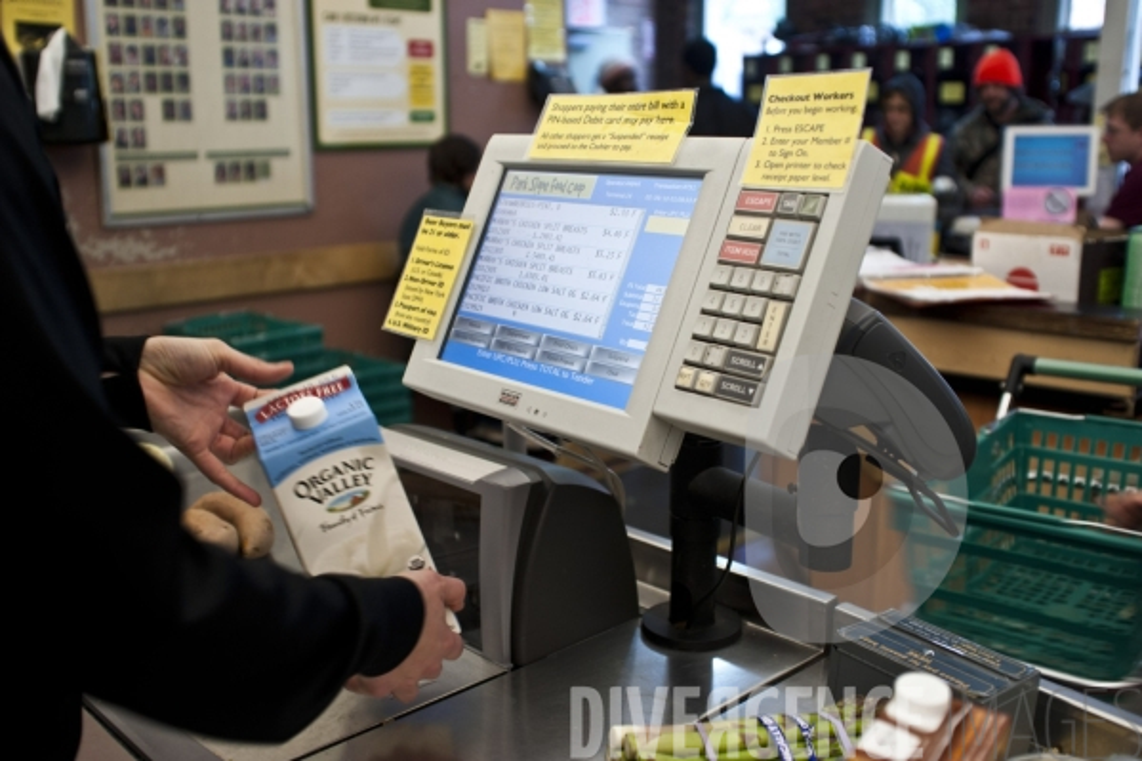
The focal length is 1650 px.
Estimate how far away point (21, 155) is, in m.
1.133
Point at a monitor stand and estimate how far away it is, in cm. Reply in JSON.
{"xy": [693, 561], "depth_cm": 154.4}
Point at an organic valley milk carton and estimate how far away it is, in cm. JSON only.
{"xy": [336, 479], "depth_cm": 142.1}
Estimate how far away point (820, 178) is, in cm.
136.0
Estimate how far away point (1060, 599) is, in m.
1.661
